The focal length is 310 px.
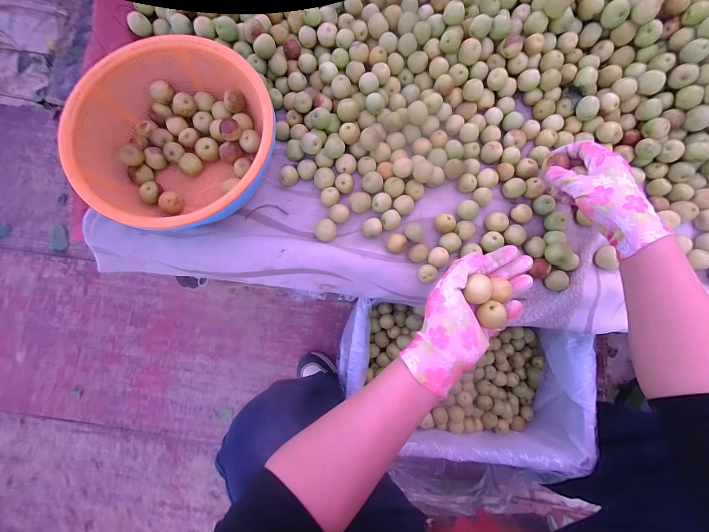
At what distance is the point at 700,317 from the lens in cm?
30.6

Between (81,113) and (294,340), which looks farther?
(294,340)

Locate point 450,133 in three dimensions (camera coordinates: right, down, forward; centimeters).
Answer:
(15.4, -21.4, 49.5)

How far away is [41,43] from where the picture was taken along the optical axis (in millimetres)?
954

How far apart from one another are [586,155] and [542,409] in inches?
21.11

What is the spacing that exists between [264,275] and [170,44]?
343 mm

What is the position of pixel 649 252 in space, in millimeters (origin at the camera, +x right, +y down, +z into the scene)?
(322, -15, 334)

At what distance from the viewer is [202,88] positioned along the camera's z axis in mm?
479

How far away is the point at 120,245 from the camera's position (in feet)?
1.412

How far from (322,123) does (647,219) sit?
16.73 inches

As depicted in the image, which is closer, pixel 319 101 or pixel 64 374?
pixel 319 101

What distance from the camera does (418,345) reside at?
1.000 feet

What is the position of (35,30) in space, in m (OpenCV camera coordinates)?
(-0.990, -0.731, 0.951)

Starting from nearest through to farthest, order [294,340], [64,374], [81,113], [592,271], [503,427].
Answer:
[81,113], [592,271], [503,427], [294,340], [64,374]

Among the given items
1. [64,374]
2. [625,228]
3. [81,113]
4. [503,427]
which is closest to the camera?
[625,228]

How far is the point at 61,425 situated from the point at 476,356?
126.3 centimetres

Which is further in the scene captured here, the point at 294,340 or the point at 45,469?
the point at 45,469

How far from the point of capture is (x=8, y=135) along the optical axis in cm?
94.1

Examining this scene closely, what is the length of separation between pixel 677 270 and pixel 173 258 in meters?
0.610

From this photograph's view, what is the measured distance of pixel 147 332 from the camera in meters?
0.861

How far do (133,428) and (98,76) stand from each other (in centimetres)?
86.8

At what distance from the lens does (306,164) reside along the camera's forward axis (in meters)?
0.469

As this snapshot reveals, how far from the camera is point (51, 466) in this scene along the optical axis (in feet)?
3.070
